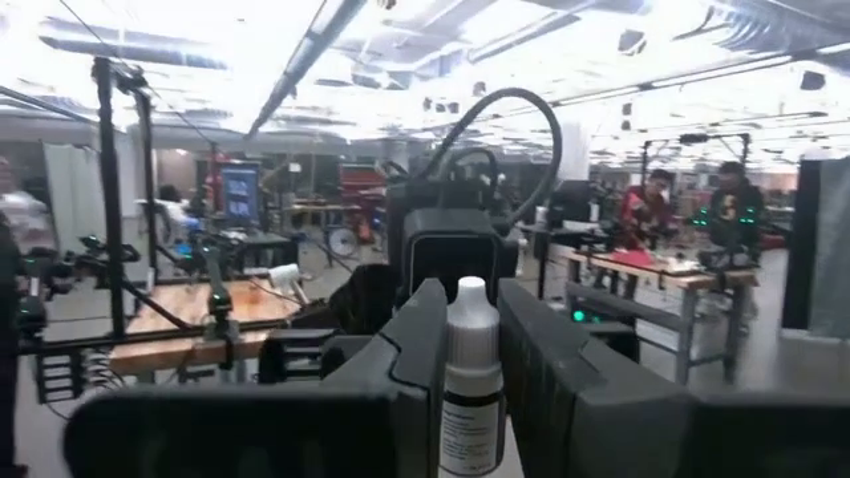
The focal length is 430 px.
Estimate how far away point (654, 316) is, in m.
3.243
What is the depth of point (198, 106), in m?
4.794
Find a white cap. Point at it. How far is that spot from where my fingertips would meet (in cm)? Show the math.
Where the fingertips would meet: at (463, 312), depth ≈ 10.9 cm
White cap: at (473, 316), depth ≈ 9.3 cm
Ahead = object depth - fingertip depth = 9.3 - 10.9 = -1.6 cm
Right of the fingertips ≈ 0.1 cm
Down from the fingertips ≈ -0.2 cm
Straight-line distance = √(ahead² + right² + down²) = √((-1.6)² + 0.1² + (-0.2)²) = 1.6 cm
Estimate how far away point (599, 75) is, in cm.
471.9
